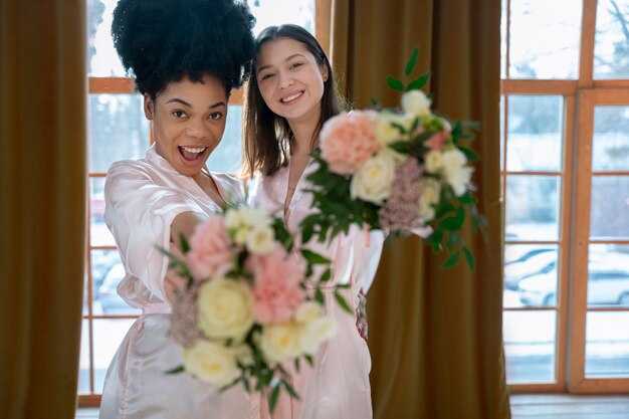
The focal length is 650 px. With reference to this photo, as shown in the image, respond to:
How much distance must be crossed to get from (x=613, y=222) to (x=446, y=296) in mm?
1224

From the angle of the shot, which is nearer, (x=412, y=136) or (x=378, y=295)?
(x=412, y=136)

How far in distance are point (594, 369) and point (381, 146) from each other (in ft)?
11.4

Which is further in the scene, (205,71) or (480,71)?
(480,71)

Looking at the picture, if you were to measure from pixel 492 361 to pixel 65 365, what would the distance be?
7.27 feet

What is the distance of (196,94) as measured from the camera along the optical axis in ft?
5.51

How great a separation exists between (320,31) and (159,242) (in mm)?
2392

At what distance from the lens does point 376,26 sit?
324 centimetres

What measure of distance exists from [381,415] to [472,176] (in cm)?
134

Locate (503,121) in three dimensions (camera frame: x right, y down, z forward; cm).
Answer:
(107, -50, 367)

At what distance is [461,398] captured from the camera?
3443 mm

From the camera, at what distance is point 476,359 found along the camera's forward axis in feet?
11.5

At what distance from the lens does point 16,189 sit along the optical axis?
10.6ft

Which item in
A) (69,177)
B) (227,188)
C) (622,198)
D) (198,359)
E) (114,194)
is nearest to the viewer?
(198,359)

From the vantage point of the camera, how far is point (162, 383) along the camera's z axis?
1.58 meters

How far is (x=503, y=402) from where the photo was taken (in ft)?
11.3

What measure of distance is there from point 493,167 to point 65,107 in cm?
218

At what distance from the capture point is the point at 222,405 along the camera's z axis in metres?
1.59

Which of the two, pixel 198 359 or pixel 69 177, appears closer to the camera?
pixel 198 359

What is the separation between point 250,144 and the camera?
6.84 ft

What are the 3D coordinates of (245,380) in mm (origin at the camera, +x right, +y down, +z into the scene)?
(-98, 244, 924)

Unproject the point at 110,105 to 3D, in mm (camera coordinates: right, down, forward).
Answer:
(-1117, -571, 3539)

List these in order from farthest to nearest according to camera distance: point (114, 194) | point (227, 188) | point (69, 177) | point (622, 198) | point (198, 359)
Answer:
point (622, 198) → point (69, 177) → point (227, 188) → point (114, 194) → point (198, 359)
